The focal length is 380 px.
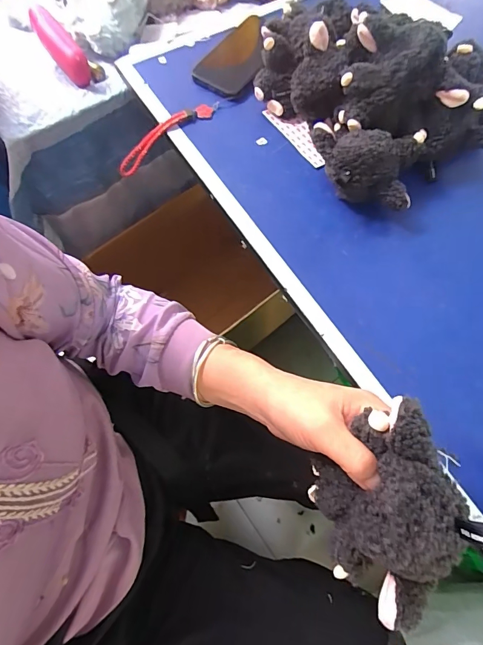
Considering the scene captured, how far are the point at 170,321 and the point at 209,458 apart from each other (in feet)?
0.600

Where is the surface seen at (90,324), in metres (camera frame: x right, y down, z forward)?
(-0.144, 0.002, 0.363)

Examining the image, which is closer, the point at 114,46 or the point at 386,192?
the point at 386,192

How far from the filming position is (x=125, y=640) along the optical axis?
0.382m

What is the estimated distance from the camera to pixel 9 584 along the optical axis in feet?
0.811

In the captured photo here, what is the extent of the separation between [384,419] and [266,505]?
26.55 inches

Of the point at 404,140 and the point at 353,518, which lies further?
the point at 404,140

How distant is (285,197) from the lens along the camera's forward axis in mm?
474

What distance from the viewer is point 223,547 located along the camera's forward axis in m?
0.495

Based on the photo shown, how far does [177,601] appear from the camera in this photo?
410 millimetres

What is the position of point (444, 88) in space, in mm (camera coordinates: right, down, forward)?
(226, -260, 423)

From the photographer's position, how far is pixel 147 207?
0.763 m

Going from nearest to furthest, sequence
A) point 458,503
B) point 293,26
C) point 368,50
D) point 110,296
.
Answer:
point 458,503, point 110,296, point 368,50, point 293,26

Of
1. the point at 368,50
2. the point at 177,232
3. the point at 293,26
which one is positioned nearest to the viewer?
the point at 368,50

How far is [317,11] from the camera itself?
1.596ft

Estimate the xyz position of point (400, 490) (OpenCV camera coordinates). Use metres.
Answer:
(0.095, 0.100, 0.228)

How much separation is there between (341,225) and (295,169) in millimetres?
99

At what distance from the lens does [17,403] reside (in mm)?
256

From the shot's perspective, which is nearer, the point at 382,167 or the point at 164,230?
the point at 382,167

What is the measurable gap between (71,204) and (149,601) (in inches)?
23.08

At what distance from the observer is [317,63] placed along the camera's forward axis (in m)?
0.447

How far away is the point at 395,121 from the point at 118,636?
2.034ft

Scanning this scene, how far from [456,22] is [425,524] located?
754 mm
